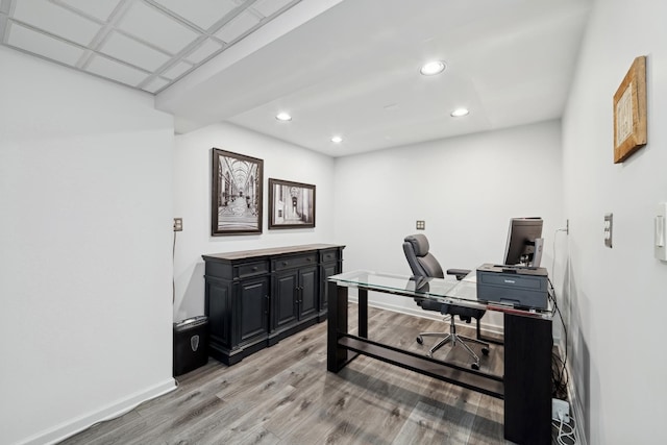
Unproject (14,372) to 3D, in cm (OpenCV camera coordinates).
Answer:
(-185, 87, 163)

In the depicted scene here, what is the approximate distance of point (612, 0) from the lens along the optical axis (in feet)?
3.76

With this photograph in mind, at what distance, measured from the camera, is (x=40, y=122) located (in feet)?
5.61

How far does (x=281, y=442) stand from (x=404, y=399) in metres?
0.96

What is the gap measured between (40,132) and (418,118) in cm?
305

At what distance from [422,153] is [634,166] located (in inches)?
123

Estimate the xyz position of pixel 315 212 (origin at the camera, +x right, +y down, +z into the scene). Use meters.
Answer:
(-0.29, -0.17, 4.45)

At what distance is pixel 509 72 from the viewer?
6.81 feet

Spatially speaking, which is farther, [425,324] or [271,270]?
[425,324]

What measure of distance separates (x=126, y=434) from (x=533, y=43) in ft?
11.6

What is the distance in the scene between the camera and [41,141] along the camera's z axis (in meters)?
1.71

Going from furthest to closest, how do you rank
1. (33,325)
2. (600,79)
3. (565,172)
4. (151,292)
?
1. (565,172)
2. (151,292)
3. (33,325)
4. (600,79)

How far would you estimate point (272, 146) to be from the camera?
372cm

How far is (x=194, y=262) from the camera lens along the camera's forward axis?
2.91m

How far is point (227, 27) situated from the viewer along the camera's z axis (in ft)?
4.82

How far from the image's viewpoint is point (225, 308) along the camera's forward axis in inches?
107

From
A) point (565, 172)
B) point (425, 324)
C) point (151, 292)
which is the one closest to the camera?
point (151, 292)

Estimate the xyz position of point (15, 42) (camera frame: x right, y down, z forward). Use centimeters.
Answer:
(-175, -99, 155)

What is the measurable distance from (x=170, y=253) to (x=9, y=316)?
2.97 ft

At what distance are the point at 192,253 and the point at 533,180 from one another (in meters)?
3.81

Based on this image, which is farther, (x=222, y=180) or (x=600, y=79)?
(x=222, y=180)

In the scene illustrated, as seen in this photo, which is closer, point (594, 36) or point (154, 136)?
point (594, 36)

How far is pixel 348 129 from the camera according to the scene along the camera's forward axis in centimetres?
340
